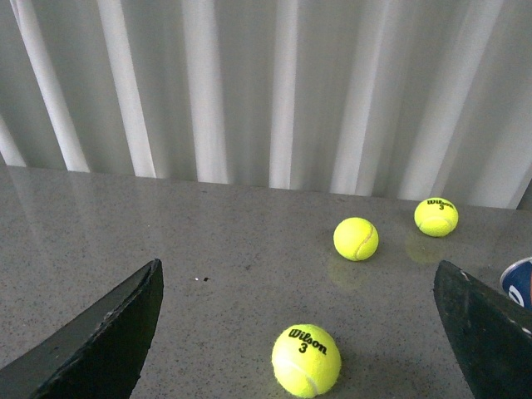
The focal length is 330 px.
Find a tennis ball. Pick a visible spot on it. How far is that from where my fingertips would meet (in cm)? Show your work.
Where the fingertips would meet: pixel (294, 274), depth ≈ 10.2 cm
Tennis ball: pixel (305, 360), depth ≈ 30.7 cm
Ahead = object depth − fingertip depth = 30.7 − 10.2 = 20.5 cm
Right of the fingertips ≈ 2.8 cm
Down from the fingertips ≈ 12.3 cm
Straight-line distance = √(ahead² + right² + down²) = √(20.5² + 2.8² + 12.3²) = 24.1 cm
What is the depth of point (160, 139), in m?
0.68
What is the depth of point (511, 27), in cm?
51.0
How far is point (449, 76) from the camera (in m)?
0.56
